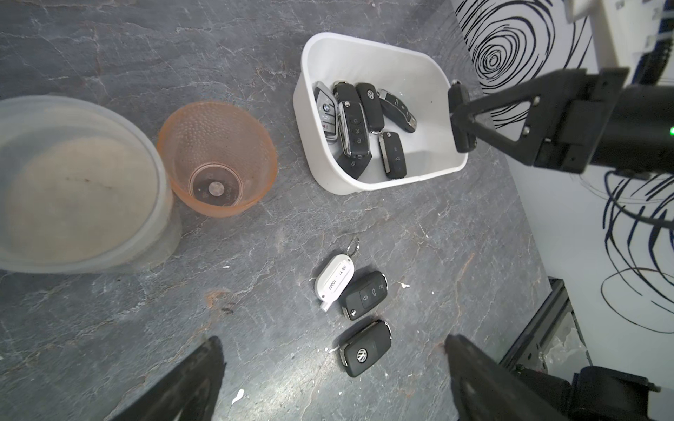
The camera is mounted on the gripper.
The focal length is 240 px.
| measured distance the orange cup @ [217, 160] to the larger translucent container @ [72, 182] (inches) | 5.6 |
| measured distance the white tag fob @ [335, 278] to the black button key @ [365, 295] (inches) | 1.6 |
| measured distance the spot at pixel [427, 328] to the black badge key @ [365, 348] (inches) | 4.6 |
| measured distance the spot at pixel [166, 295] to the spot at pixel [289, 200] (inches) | 5.4 |
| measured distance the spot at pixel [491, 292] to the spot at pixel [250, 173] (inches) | 17.3 |
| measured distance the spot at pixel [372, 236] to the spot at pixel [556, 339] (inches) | 18.9 |
